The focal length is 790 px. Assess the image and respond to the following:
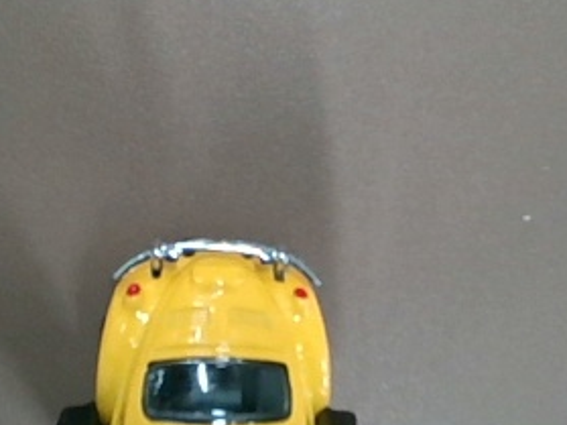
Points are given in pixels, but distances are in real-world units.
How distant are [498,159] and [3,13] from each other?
10.8 centimetres

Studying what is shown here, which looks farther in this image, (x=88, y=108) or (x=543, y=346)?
(x=543, y=346)

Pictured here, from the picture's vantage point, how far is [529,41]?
16.9 cm

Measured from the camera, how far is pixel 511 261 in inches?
6.93

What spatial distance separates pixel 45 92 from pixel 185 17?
3.2cm

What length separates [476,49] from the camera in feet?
0.550

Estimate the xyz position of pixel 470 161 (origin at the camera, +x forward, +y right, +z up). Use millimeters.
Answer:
(171, 40, 11)

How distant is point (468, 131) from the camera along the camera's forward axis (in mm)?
170

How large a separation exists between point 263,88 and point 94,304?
57 mm

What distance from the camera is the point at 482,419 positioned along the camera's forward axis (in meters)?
0.181

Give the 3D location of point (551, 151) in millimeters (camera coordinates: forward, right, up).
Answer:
(174, 59, 14)

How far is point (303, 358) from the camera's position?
0.151 meters

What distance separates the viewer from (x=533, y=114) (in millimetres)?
172

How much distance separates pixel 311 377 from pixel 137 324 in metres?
0.034

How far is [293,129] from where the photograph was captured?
16.5cm

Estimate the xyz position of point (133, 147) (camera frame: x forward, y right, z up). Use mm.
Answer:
(161, -31, 13)

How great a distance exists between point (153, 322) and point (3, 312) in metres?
0.038

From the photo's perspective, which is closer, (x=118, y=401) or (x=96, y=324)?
(x=118, y=401)

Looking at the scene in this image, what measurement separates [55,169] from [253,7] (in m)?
0.052

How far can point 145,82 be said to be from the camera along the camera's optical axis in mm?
159
